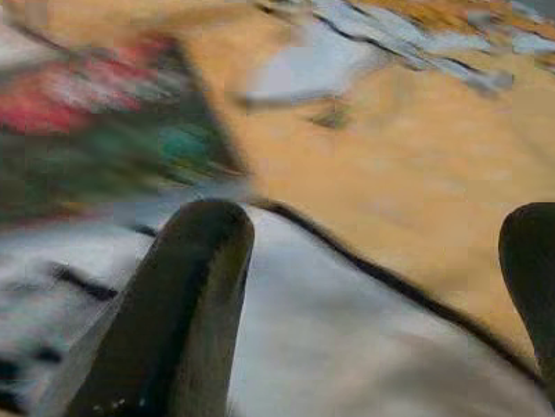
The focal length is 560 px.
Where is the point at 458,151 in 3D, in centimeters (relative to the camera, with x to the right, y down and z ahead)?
(8.5, -2.7, 25.6)

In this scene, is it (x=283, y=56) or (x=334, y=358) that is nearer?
(x=334, y=358)

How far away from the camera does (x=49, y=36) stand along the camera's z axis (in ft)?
1.545

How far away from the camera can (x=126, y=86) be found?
0.343 meters

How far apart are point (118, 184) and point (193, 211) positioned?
6.66 inches

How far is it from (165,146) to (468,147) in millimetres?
148

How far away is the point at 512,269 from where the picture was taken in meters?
0.100

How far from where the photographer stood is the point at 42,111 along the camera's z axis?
32.5cm

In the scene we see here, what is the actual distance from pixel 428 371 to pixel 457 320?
2.0cm

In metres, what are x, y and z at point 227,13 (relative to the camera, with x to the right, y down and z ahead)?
(-0.039, -0.153, 0.438)

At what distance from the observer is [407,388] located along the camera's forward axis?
18.8 centimetres

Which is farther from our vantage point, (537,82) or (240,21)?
(537,82)

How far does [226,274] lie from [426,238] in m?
0.142

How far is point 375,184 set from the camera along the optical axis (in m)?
0.237

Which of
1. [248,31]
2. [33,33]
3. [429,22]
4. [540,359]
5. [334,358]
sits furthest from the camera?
[429,22]

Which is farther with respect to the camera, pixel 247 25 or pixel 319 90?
pixel 247 25

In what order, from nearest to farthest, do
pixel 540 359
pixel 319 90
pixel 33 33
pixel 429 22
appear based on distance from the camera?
pixel 540 359 < pixel 319 90 < pixel 33 33 < pixel 429 22

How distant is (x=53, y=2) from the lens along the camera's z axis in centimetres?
46.9

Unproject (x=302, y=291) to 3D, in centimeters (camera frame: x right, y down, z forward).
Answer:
(1.0, 3.0, 20.7)

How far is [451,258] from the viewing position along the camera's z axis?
0.206 m

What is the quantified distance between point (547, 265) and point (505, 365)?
11.3 centimetres

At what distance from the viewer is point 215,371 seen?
0.078 m

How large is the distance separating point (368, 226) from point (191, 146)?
0.106 metres
